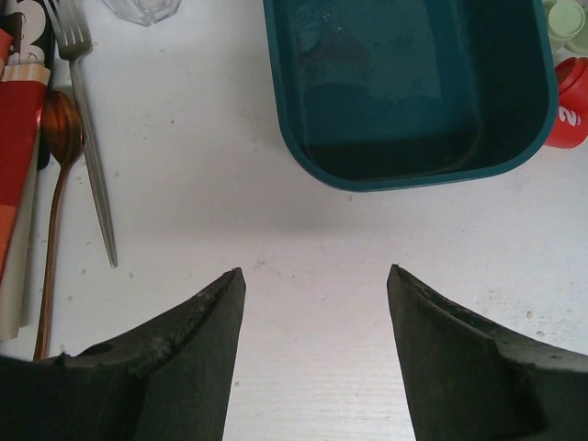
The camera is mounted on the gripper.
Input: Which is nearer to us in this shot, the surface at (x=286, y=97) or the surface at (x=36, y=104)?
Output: surface at (x=286, y=97)
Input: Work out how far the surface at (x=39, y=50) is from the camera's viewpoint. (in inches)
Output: 10.9
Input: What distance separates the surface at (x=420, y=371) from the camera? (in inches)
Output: 4.0
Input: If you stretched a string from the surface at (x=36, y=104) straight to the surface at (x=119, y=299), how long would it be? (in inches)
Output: 6.1
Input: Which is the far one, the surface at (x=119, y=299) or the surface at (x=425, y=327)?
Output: surface at (x=119, y=299)
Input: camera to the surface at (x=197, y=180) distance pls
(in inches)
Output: 10.9
